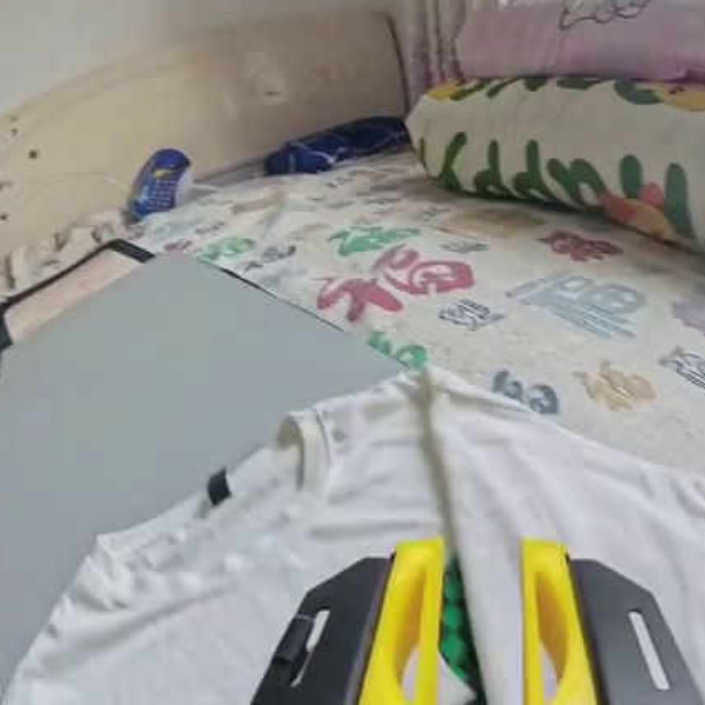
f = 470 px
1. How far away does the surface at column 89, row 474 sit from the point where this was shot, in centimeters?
53.9
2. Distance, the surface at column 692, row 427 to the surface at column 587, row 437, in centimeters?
12.3
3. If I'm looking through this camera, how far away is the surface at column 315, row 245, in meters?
1.041
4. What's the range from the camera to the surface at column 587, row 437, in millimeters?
406
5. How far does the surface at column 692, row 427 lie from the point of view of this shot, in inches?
15.5
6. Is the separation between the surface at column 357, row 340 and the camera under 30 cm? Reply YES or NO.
NO.
